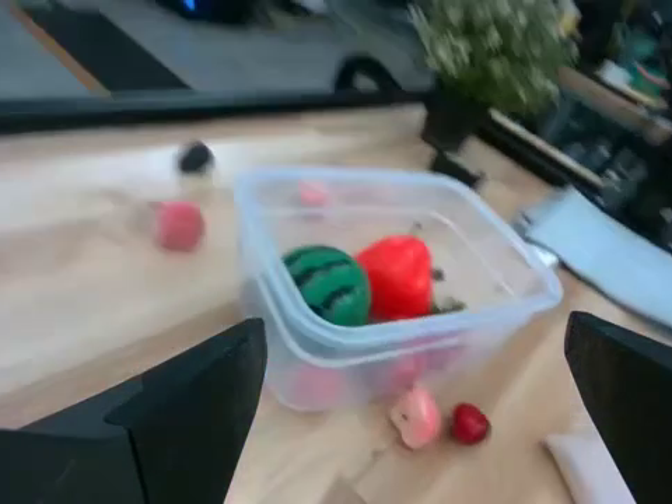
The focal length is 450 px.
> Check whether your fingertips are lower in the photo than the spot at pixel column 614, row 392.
No.
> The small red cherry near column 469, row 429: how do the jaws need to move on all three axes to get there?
Right by 43 mm; down by 121 mm; forward by 107 mm.
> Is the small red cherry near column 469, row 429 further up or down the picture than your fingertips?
Down.
